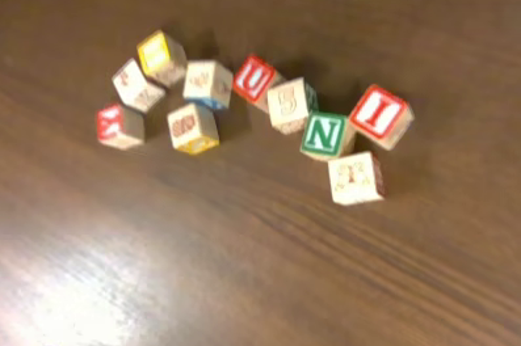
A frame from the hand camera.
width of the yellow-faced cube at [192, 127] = 4 cm
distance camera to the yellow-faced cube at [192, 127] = 36 cm
